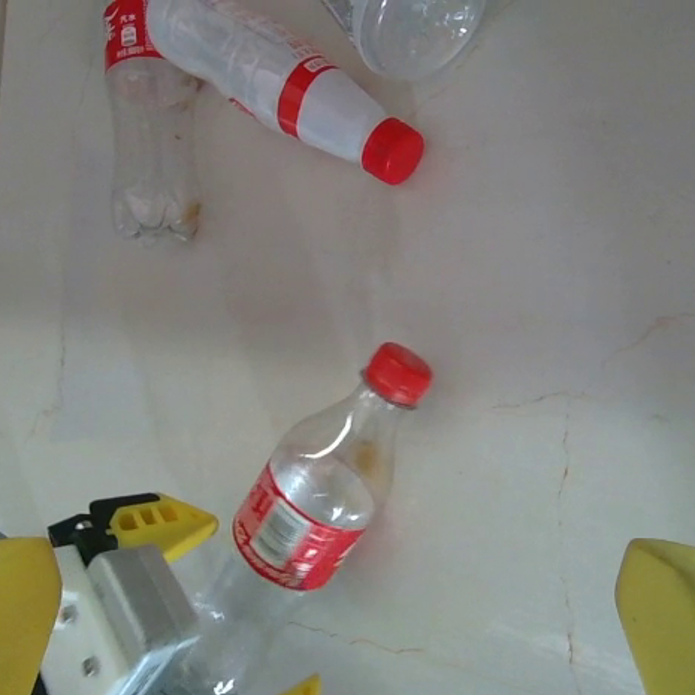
Of the cap at pixel x=395, y=145 or the bottle at pixel x=271, y=73, which would a left-moving sweep hit last?
[1] the bottle [2] the cap
[1]
To grab the bottle at pixel x=271, y=73 from the side while staying clear of the cap at pixel x=395, y=145, approach from its right or left side, camera's view?
[1] left [2] right
[1]
